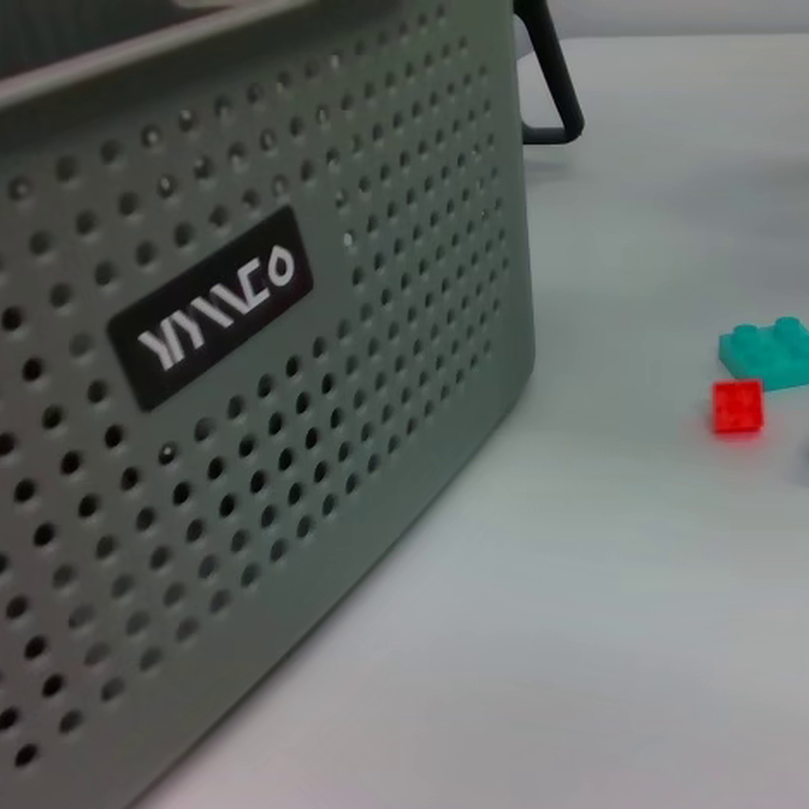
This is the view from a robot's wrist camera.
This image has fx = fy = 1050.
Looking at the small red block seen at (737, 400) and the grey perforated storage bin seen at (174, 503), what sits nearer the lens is the grey perforated storage bin.
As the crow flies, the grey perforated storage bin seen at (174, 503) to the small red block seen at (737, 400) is 19.4 centimetres.
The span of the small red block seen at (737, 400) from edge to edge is 1.5 centimetres.
